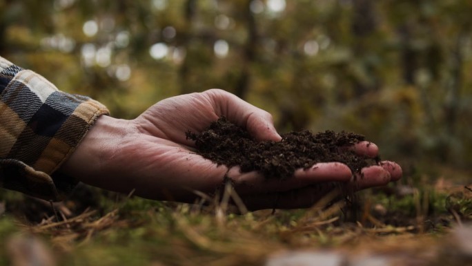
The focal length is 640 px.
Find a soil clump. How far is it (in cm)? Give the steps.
Pixel: (276, 153)
Edge pixels: (188, 137), (374, 162)
Size in the image = sqrt((374 - 188)**2 + (162 - 137)**2) = 188 px
Actual size ~ 10.5 cm
Distance from the camera = focal length * actual size / size in the image = 640 * 10.5 / 188 = 35.7 cm
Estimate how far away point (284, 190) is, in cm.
34.1
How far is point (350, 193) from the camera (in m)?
0.345
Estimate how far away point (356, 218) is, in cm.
35.6
